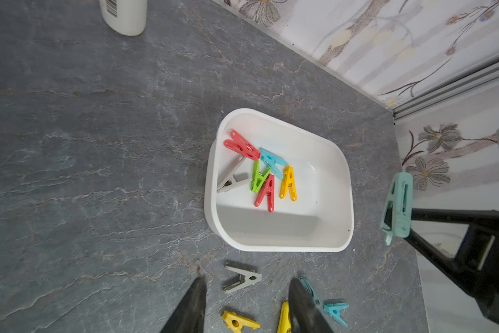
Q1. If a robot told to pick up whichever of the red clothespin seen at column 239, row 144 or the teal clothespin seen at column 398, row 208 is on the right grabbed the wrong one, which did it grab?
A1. the red clothespin

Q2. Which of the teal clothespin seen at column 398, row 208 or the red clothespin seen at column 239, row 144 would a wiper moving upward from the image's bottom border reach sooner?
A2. the teal clothespin

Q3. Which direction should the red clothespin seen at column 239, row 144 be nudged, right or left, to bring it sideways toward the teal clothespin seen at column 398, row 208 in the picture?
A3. right

